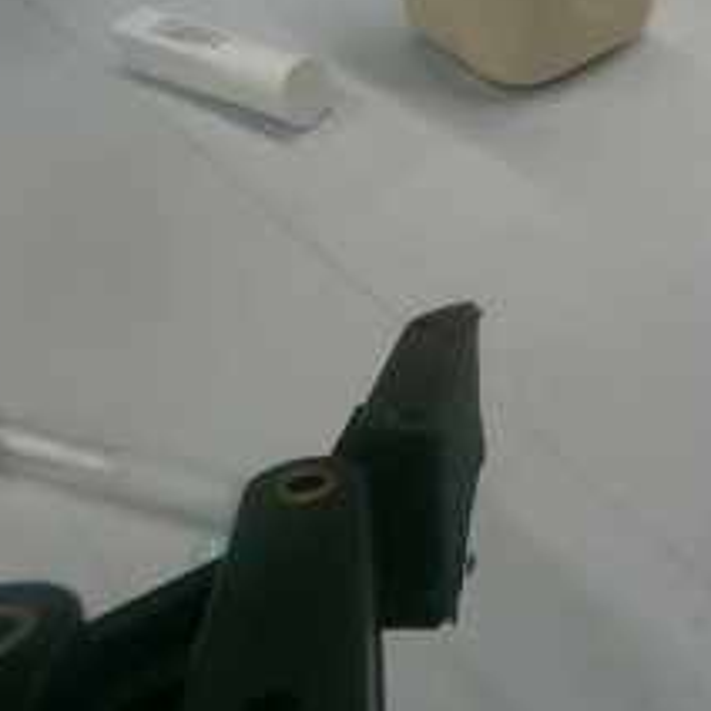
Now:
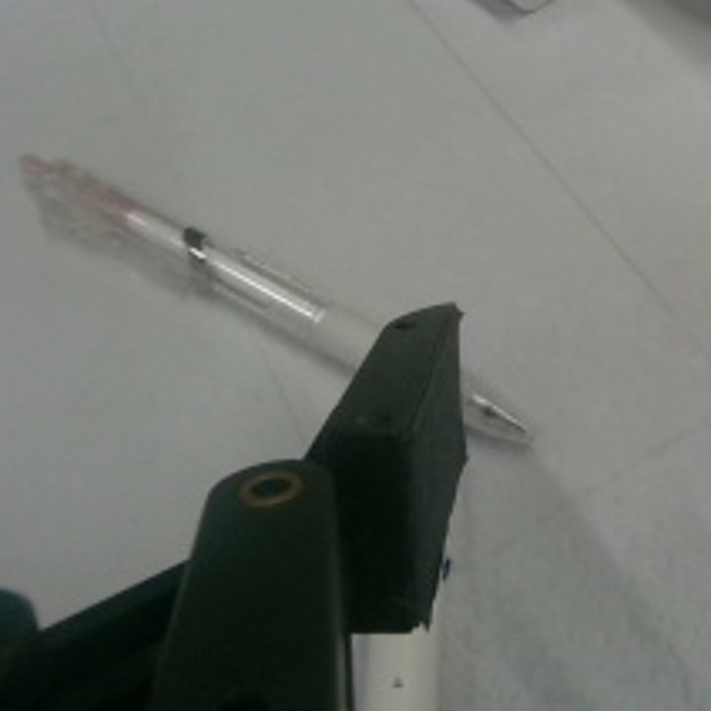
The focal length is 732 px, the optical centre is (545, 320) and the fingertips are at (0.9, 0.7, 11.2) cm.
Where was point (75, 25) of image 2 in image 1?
out of view
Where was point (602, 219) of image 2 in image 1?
[393, 304]
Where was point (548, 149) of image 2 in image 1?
[336, 250]
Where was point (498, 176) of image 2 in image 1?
[289, 287]
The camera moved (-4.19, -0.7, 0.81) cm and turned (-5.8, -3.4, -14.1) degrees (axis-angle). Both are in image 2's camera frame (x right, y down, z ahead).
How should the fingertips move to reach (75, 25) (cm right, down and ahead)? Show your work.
Same point in image 1: out of view, so can't triangulate
Estimated depth: about 22.6 cm
Right of the camera: about -14.7 cm
Down from the camera: about -9.2 cm
Offset = (right, down, depth) - fingertips = (-14.7, -9.2, 22.6) - (0.9, 0.7, 11.2) = (-15.6, -9.9, 11.4) cm
Would closing now pinch that exact spot? no
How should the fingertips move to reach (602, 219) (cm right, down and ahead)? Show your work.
Same point in image 1: (393, 304)
Lens distortion: small
Without the rotation = (393, 304) rotated by (5.8, 3.4, 14.1) degrees = (454, 199)
Disparity in x = 454 - 602 = -148 px
Pixels from centre = 454 - 545 = -91 px
Depth = (focal length * move right - pixels from centre * move ahead) / disparity = (732 * (-4.19) - (-91) * 0.81) / (-148) = (-3067.08 - (-73.71)) / (-148) = -2993.37 / (-148) = 20.2 cm
Right of the camera = (x - centre x) * depth / focal length = (602 - 545) * 20.2 / 732 = 1.6 cm
Down from the camera = (y - centre y) * depth / focal length = (219 - 320) * 20.2 / 732 = -2.8 cm
Offset = (right, down, depth) - fingertips = (1.6, -2.8, 20.2) - (0.9, 0.7, 11.2) = (0.7, -3.5, 9.0) cm
Would closing now pinch that exact spot? no
